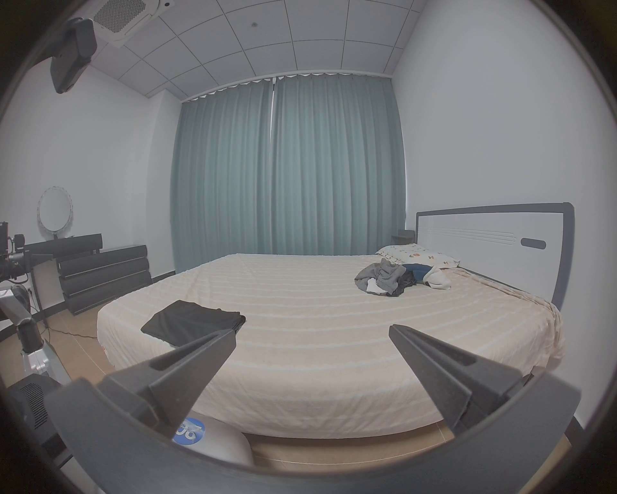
**Question:** Tell me the distance between the camera and the point at x=291, y=227. Answer in meters.
**Answer:** About 1.99 m.

**Question:** Please tell me the depth of the point at x=443, y=236 as seen from the camera. Answer in meters.
**Answer:** That's 1.15 m.

**Question:** camera to the point at x=247, y=345 distance pls
Answer in meters.
**Answer:** 0.40 m.

**Question:** Is the point at x=347, y=329 nearer the camera than the point at x=250, y=188, or is it the reverse?
**Answer:** The point at x=347, y=329 is the nearer one.

**Question:** How far is the point at x=180, y=223 from me, looking through this camera (meters)?
**Answer:** Maybe 2.08 m.

**Question:** Work out how far the point at x=368, y=228 is from the point at x=347, y=329. Answer in meters.
**Answer:** It comes to 1.66 m.

